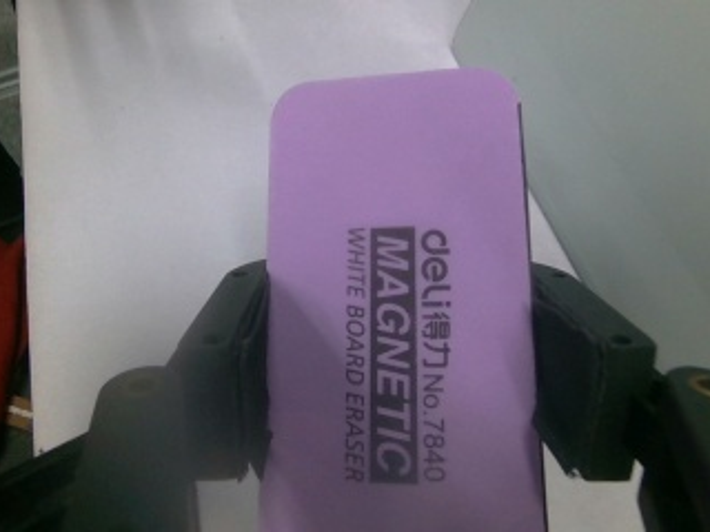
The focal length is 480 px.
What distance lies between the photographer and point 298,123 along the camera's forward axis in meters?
0.09

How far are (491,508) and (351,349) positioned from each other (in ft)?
0.10

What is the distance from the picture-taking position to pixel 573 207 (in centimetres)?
16.0

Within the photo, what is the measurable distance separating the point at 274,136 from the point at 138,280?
0.11 meters

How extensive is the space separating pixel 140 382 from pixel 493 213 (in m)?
0.06

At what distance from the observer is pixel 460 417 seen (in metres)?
0.07

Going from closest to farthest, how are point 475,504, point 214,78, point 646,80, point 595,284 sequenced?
1. point 475,504
2. point 646,80
3. point 595,284
4. point 214,78

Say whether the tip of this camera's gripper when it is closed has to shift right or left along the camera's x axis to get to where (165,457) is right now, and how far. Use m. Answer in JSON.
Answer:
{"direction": "left", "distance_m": 0.028}

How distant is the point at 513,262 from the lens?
7.8 centimetres

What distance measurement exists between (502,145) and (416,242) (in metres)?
0.02

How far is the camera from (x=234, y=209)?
0.598ft

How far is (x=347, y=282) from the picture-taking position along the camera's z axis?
82mm

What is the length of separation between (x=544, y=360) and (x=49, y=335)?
0.540ft

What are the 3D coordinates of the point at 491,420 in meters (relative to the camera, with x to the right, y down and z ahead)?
(0.021, 0.023, 0.073)

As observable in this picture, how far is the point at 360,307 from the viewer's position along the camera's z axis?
0.264ft

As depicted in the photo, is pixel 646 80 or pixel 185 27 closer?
pixel 646 80

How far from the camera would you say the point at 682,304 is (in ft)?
0.43

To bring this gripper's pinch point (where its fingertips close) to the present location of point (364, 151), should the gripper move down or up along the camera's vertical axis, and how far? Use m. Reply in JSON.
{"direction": "up", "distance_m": 0.027}

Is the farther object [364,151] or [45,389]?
[45,389]

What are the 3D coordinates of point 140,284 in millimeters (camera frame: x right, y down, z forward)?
(-77, 7, 173)

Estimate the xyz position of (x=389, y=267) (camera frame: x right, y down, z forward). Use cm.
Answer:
(0.6, 0.0, 8.1)

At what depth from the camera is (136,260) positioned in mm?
176

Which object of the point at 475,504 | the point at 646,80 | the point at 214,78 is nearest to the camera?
the point at 475,504

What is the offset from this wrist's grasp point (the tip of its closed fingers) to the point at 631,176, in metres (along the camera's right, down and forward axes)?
(0.073, -0.033, 0.028)

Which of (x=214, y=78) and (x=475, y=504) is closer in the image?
(x=475, y=504)

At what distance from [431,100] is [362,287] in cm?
3.6

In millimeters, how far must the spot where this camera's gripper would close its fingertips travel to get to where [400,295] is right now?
33
